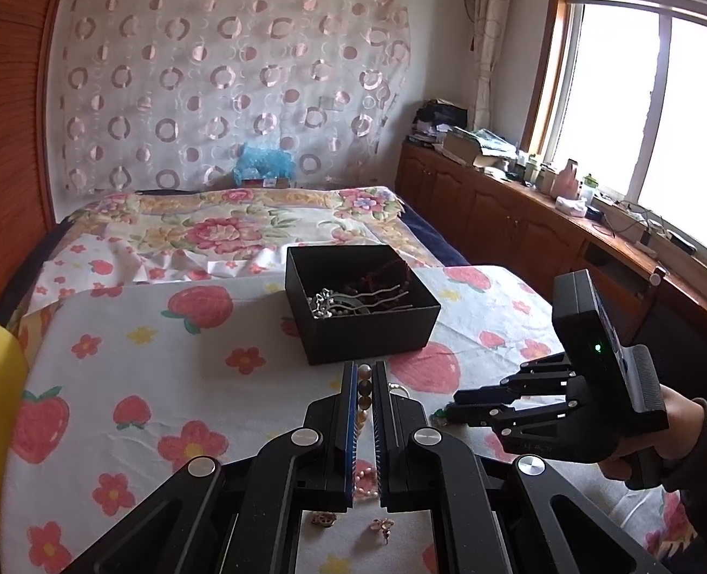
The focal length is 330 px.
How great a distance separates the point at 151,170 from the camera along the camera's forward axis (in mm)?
1699

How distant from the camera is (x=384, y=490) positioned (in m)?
0.065

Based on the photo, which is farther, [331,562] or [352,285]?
[352,285]

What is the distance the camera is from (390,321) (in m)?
0.300

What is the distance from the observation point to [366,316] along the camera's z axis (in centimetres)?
28.6

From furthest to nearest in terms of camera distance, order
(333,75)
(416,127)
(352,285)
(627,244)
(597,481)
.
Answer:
1. (416,127)
2. (333,75)
3. (627,244)
4. (352,285)
5. (597,481)

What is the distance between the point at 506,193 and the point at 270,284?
148.0 centimetres

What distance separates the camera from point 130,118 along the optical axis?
1.460 metres

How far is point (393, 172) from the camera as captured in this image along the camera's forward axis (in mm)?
2362

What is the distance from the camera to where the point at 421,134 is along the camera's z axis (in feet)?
7.007

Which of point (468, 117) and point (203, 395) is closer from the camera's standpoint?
point (203, 395)

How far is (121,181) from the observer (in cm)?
164.1

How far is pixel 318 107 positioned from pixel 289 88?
227mm

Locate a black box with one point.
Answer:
(362, 308)

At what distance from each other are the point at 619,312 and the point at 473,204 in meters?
0.990

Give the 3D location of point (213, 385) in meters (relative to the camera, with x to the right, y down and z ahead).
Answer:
(-0.121, 0.084, 0.261)

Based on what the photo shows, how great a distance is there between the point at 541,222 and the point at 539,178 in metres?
0.500

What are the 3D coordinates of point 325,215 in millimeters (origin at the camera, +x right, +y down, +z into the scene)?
(-114, -293, 1337)
